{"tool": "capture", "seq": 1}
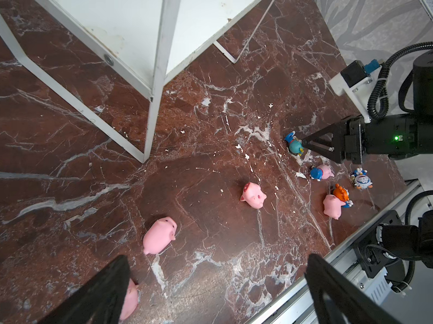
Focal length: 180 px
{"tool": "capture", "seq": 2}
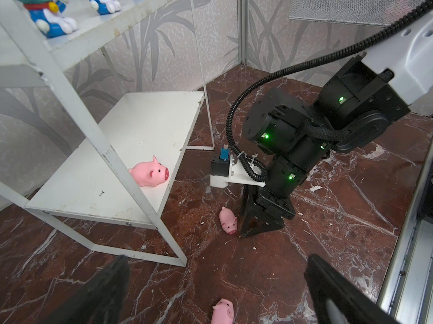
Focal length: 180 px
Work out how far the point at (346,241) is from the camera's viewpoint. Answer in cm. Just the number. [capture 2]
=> 33
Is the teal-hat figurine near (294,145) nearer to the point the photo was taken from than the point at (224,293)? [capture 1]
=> No.
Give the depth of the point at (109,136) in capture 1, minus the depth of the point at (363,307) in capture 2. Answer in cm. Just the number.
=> 20
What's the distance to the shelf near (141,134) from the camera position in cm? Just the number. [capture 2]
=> 33
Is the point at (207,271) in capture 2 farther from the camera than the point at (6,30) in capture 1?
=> Yes.
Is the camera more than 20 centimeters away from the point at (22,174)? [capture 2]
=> Yes.
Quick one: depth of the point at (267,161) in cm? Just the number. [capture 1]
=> 36
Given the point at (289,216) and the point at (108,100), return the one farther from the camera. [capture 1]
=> point at (289,216)
